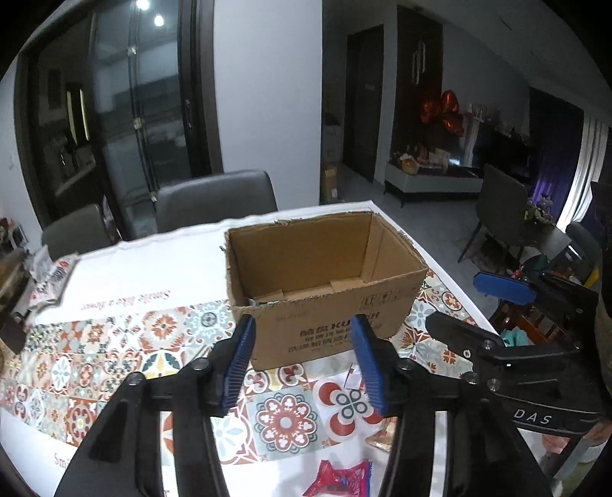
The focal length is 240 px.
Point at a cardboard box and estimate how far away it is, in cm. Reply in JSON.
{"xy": [302, 276], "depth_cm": 40.5}
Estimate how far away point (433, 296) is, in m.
0.416
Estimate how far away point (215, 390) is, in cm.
6.9
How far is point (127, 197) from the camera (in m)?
1.218
